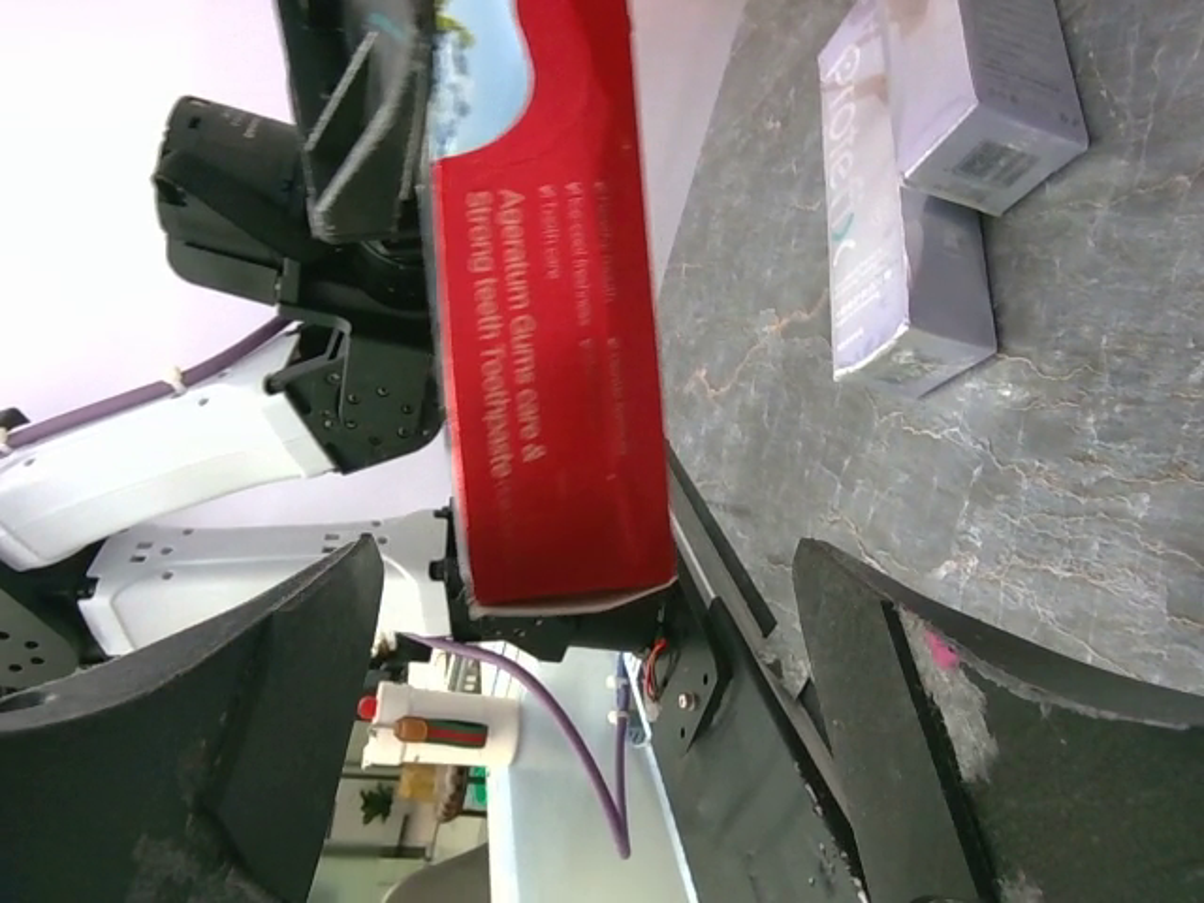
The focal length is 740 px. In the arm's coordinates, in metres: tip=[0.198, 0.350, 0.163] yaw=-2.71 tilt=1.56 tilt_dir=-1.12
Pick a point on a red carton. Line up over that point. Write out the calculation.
Red carton: at (537, 187)
Where the gripper would land: (1139, 652)
Gap right in the image ≈ 0.051 m, ignoring height (the point only appears left of the landing spot because of the viewpoint)
Gap up in the image ≈ 0.041 m
Image right, in the arm's axes = (cos(yaw), sin(yaw)) = (cos(-2.71), sin(-2.71)) = (-0.908, -0.418)
Image up, in the arm's axes = (-sin(yaw), cos(yaw)) = (0.418, -0.908)
Move = gap right · image right + gap up · image up = 0.051 · (-0.908, -0.418) + 0.041 · (0.418, -0.908) = (-0.029, -0.059) m
Goal = tip + move = (0.198, 0.350) + (-0.029, -0.059) = (0.169, 0.291) m
Distance to move = √((-0.029)² + (-0.059)²) = 0.066 m
Lined up to begin with (within 0.02 m)? 0.066 ≥ 0.02, so no
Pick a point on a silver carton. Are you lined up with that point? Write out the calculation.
Silver carton: at (984, 95)
Where the gripper would land: (1139, 652)
Gap right in the image ≈ 0.067 m, ignoring height (the point only appears left of the landing spot because of the viewpoint)
Gap up in the image ≈ 0.142 m
Image right, in the arm's axes = (cos(yaw), sin(yaw)) = (cos(-2.71), sin(-2.71)) = (-0.908, -0.418)
Image up, in the arm's axes = (-sin(yaw), cos(yaw)) = (0.418, -0.908)
Move = gap right · image right + gap up · image up = 0.067 · (-0.908, -0.418) + 0.142 · (0.418, -0.908) = (-0.001, -0.157) m
Goal = tip + move = (0.198, 0.350) + (-0.001, -0.157) = (0.197, 0.193) m
Distance to move = √((-0.001)² + (-0.157)²) = 0.157 m
Lined up (within 0.02 m)? 0.157 ≥ 0.02, so no
